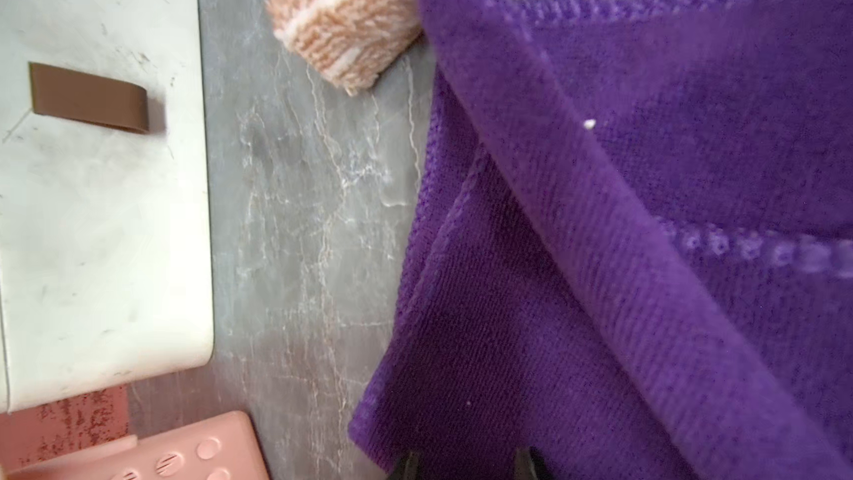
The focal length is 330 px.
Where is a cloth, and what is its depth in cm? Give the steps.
Location: (348, 24)
Edges: (276, 37), (417, 37)
Span in pixels = 417 - 276 = 141 px
Real span ≈ 4.1 cm
Depth = focal length × real span / span in pixels = 330 × 4.1 / 141 = 9.6 cm
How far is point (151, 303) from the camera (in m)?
0.181
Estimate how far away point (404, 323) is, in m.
0.108
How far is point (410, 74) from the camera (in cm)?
11.2
